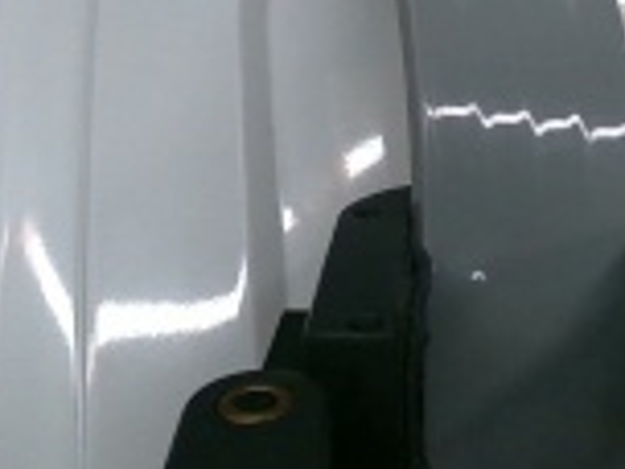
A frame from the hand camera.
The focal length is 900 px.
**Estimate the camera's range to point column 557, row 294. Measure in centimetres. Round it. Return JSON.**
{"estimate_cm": 9}

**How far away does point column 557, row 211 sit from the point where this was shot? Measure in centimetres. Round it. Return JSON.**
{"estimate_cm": 9}

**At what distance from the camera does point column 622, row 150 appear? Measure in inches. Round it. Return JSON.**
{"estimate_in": 4}

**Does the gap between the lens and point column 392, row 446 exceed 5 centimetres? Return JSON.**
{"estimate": true}

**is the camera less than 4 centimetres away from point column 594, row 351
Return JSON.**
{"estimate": false}

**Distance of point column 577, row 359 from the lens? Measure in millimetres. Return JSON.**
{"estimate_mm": 93}

